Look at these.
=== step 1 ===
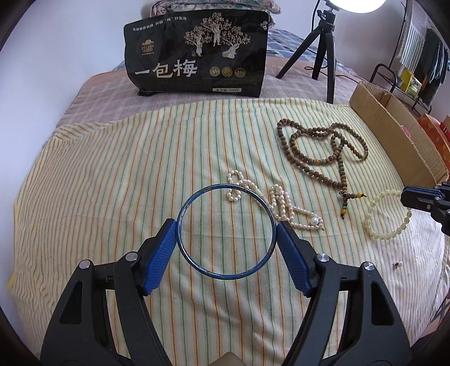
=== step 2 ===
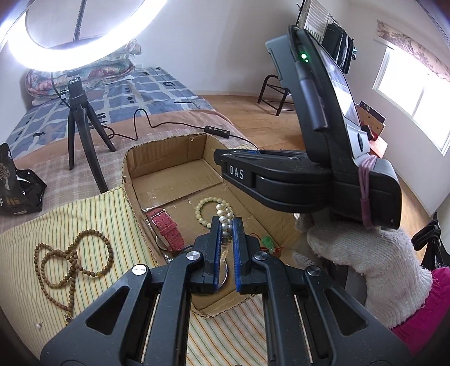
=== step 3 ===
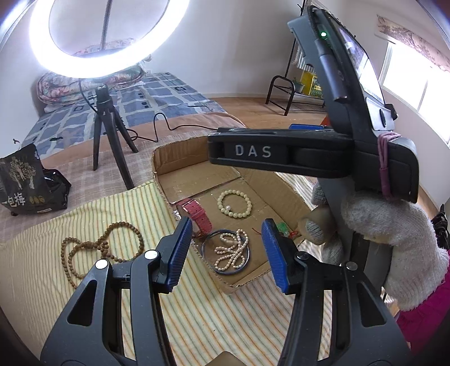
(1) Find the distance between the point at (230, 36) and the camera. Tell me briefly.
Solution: Around 130.7 centimeters.
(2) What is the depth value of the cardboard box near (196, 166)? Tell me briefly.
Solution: 36.0 centimeters from the camera.
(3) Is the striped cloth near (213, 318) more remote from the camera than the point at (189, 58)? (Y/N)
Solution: N
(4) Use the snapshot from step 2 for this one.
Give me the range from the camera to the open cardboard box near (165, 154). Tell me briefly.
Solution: Somewhere near 29.9 centimeters.
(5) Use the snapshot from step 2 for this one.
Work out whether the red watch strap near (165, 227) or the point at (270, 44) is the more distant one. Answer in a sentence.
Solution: The red watch strap near (165, 227), it's more distant.
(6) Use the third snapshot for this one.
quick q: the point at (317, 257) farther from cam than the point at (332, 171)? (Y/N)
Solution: Y
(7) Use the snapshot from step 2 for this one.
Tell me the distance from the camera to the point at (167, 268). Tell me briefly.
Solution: Close to 6.9 centimeters.
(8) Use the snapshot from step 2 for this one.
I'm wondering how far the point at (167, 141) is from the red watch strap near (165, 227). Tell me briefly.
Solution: About 16.5 centimeters apart.
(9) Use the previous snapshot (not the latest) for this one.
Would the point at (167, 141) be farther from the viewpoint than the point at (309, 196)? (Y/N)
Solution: Y
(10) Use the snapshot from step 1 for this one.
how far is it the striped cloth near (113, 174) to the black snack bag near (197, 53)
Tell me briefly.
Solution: Approximately 21.1 centimeters.
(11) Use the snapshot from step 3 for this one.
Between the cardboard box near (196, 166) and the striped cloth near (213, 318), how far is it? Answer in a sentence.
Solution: They're about 28.3 centimeters apart.
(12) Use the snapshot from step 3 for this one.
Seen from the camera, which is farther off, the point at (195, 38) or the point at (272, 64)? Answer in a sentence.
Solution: The farther one is the point at (272, 64).
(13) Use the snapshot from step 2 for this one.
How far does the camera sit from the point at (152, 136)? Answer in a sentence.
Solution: It's about 39.0 centimeters away.
